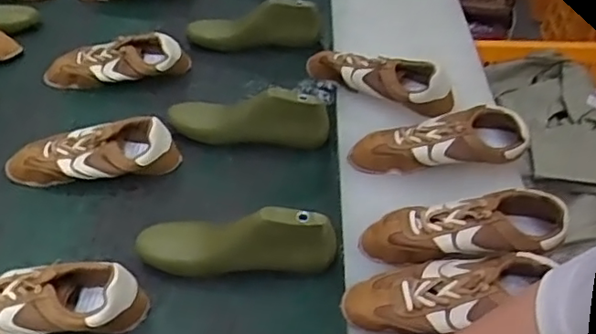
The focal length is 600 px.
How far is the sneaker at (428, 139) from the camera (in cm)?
81.7
